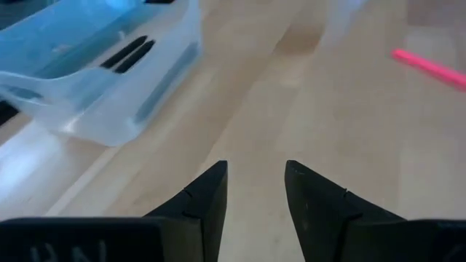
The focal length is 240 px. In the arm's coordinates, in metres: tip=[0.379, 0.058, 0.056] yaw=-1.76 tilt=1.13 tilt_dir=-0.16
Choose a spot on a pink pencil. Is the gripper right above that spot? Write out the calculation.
Pink pencil: at (445, 73)
Spot straight below the gripper: (257, 229)
Error right in the image ≈ 0.188 m
Error up in the image ≈ 0.135 m
Image right, in the arm's axes = (cos(yaw), sin(yaw)) = (cos(-1.76), sin(-1.76)) = (-0.188, -0.982)
Image up, in the arm's axes = (-sin(yaw), cos(yaw)) = (0.982, -0.188)
Move = error right · image right + error up · image up = 0.188 · (-0.188, -0.982) + 0.135 · (0.982, -0.188) = (0.097, -0.210) m
Goal = tip + move = (0.379, 0.058) + (0.097, -0.210) = (0.476, -0.152) m
Length of the move = √(0.097² + (-0.210)²) = 0.231 m
Lined up (within 0.02 m)? 0.231 ≥ 0.02, so no
